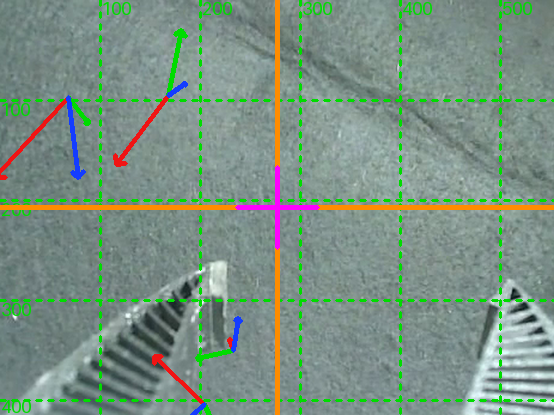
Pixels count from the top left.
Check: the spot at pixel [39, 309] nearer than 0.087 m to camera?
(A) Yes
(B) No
B
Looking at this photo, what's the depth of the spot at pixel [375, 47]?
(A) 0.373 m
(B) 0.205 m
B
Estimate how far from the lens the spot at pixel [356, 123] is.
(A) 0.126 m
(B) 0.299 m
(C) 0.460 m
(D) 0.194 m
D
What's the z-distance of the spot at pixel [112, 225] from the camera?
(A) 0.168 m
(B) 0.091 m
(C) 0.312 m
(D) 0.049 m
A
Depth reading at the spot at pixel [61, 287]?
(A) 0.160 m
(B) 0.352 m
A
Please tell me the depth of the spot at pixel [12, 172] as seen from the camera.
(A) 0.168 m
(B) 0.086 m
A
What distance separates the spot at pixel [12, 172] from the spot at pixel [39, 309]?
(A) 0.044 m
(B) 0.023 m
A
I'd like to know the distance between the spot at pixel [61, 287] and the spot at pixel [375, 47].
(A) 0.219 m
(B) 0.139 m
B
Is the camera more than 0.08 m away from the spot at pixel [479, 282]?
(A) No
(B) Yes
B
